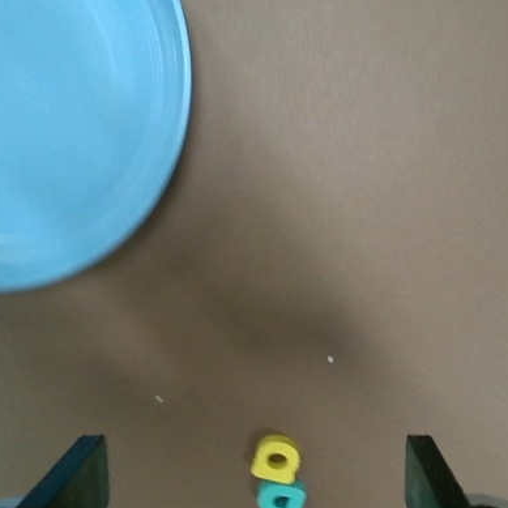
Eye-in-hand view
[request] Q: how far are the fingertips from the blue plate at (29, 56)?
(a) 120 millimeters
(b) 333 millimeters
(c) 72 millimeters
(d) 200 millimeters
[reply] d
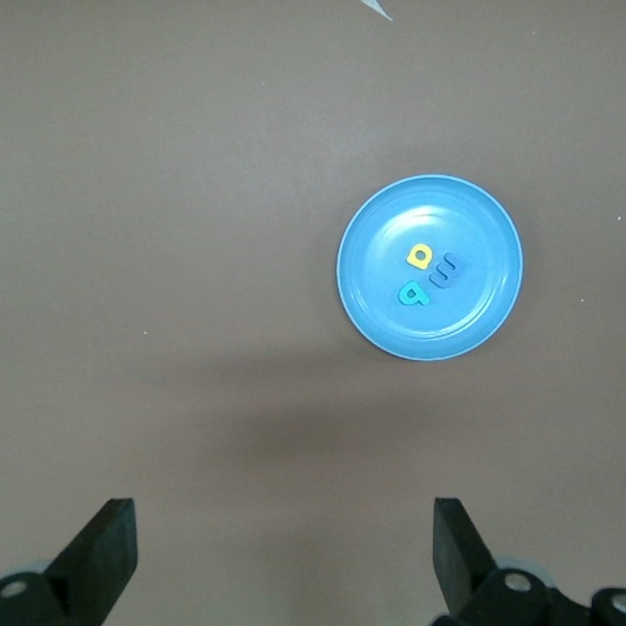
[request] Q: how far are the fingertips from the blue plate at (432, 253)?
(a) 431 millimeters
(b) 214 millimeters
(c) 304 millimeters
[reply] a
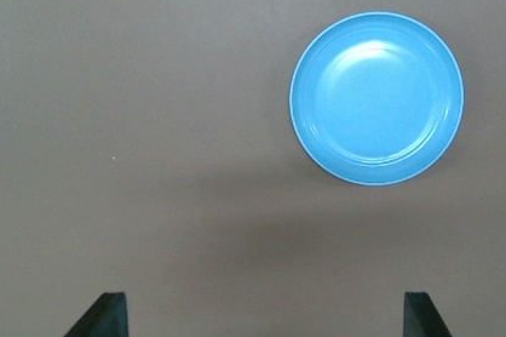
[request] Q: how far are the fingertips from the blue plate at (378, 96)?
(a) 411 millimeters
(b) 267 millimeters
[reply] a
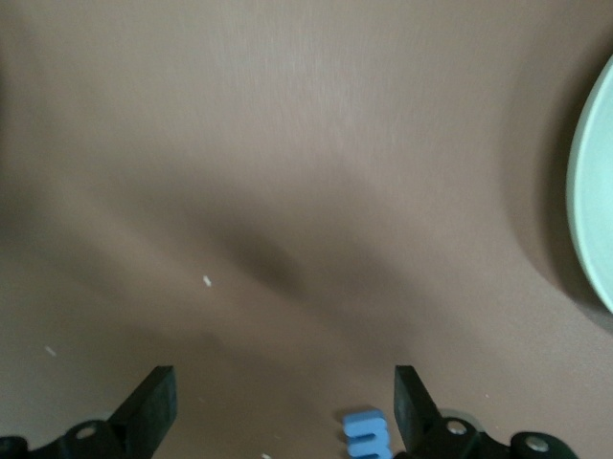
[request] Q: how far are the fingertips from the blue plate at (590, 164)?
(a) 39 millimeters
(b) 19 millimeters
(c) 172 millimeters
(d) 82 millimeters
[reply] c
